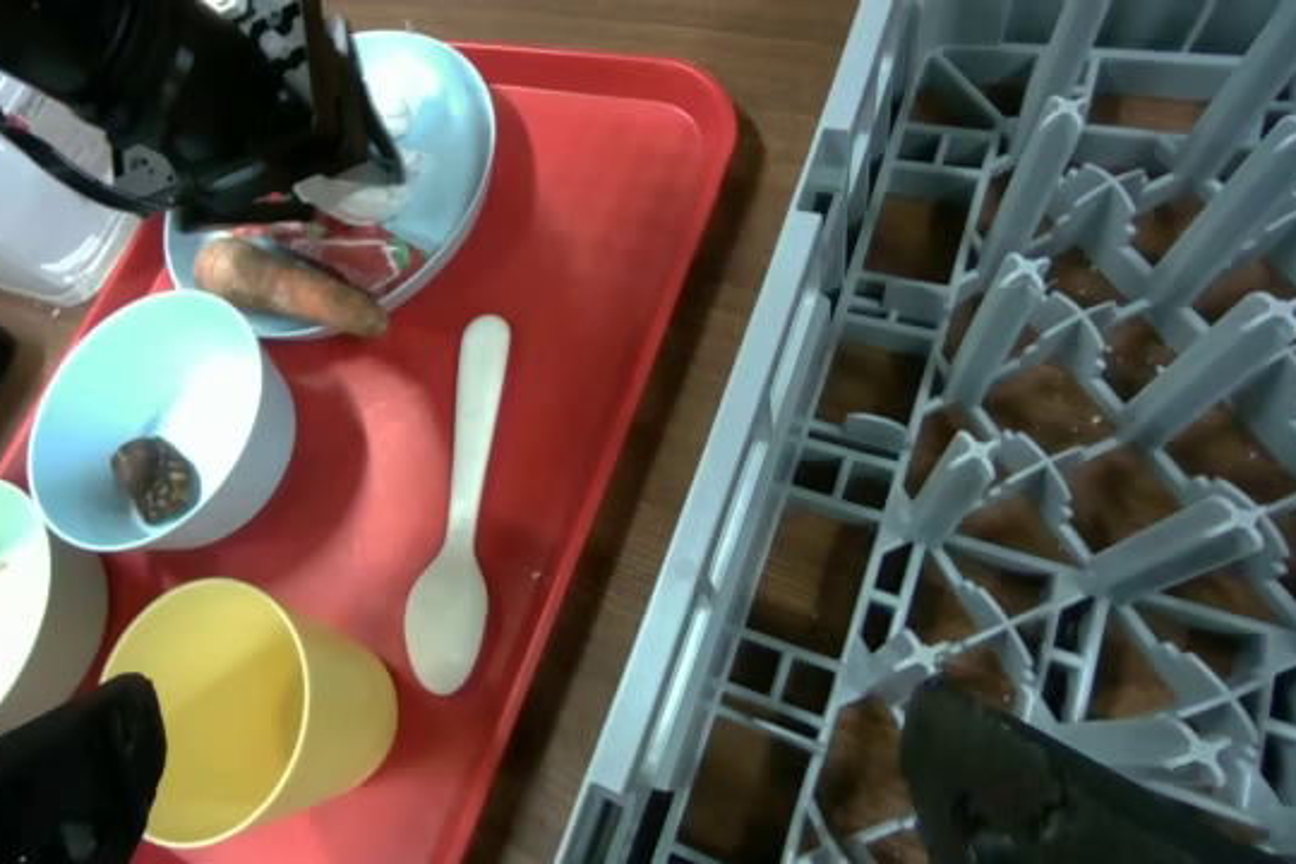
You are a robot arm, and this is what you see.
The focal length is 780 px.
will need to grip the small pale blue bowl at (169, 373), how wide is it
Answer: 11.5 cm.
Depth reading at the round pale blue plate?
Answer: 39.1 cm.
